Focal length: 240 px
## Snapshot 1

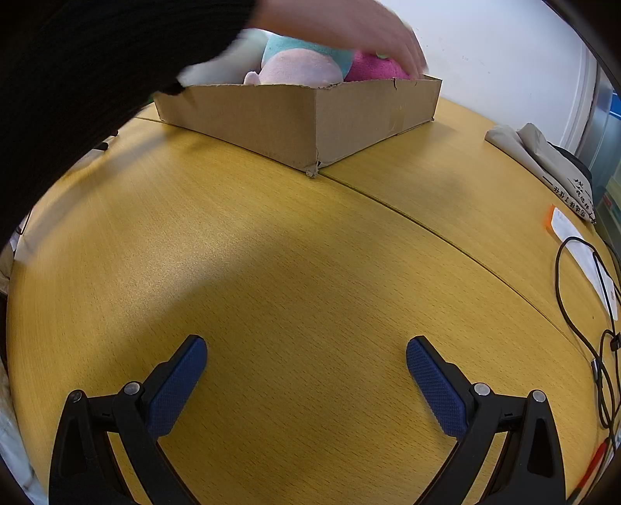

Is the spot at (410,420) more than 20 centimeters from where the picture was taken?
no

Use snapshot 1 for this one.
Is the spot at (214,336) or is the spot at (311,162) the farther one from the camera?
spot at (311,162)

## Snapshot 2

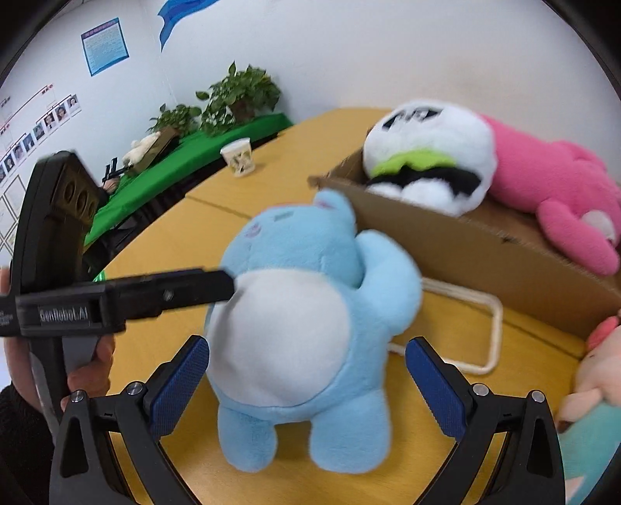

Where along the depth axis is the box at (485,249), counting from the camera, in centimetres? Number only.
14.8

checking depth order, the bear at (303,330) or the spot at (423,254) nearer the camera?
bear at (303,330)

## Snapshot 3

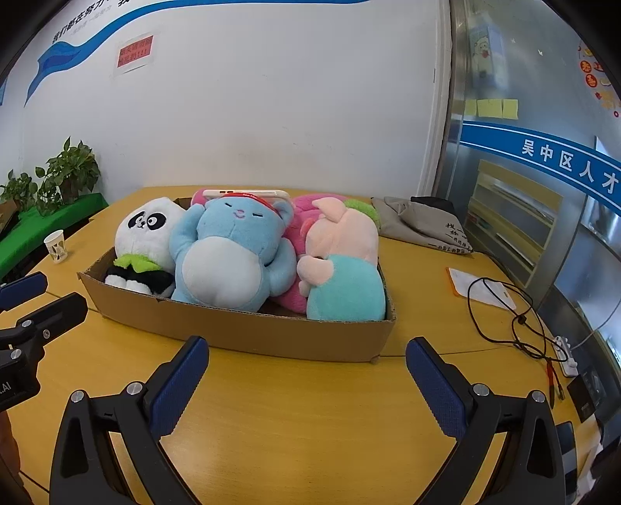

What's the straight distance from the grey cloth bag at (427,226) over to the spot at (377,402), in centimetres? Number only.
54.4

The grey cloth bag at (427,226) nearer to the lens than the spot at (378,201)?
yes

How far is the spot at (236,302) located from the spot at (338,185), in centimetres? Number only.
77.3

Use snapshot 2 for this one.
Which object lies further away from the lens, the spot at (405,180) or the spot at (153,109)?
spot at (153,109)

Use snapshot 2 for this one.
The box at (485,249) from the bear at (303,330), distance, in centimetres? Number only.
15.1

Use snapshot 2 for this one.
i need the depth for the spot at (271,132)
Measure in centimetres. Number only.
108.2

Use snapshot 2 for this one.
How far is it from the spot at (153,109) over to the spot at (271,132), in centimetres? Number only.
147.0

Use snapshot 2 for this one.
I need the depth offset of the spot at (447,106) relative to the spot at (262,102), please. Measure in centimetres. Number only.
-79.2

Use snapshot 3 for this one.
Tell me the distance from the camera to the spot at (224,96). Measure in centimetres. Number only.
72.0

